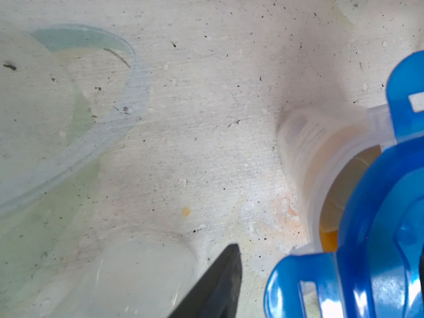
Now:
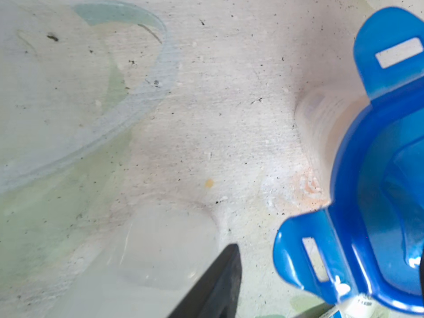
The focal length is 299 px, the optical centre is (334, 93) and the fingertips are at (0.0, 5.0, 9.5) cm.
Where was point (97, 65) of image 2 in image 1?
[60, 94]
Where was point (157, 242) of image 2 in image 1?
[130, 276]
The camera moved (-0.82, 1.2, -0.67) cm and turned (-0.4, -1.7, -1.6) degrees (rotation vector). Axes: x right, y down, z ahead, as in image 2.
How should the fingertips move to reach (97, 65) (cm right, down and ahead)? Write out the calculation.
In image 1: (60, 94)
Lens distortion: small
Without the rotation = (60, 94) rotated by (0.4, 1.7, 1.6) degrees = (76, 85)
Shift in x = 76 - 97 = -21 px
Pixels from centre = 76 - 334 = -258 px
Depth = (focal length * move right - pixels from centre * move ahead) / shift = (299 * (-0.82) - (-258) * (-0.67)) / (-21) = (-245.18 - 172.86) / (-21) = -418.04 / (-21) = 19.9 cm
Right of the camera ≈ -15.8 cm
Down from the camera ≈ -1.7 cm
Offset = (right, down, depth) - fingertips = (-15.8, -1.7, 19.9) - (0.0, 5.0, 9.5) = (-15.8, -6.7, 10.4) cm
Would closing now pinch that exact spot? no
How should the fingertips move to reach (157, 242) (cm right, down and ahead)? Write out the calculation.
In image 1: (130, 276)
Lens distortion: small
Without the rotation = (130, 276) rotated by (0.4, 1.7, 1.6) degrees = (139, 264)
Shift in y = 264 - 242 = 22 px
Pixels from centre = 264 - 93 = 171 px
Depth = (focal length * move down - pixels from centre * move ahead) / shift = (299 * 1.2 - 171 * (-0.67)) / 22 = (358.8 - (-114.57)) / 22 = 473.37 / 22 = 21.5 cm
Right of the camera ≈ -12.8 cm
Down from the camera ≈ 10.0 cm
Offset = (right, down, depth) - fingertips = (-12.8, 10.0, 21.5) - (0.0, 5.0, 9.5) = (-12.8, 5.0, 12.0) cm
Would closing now pinch that exact spot? no
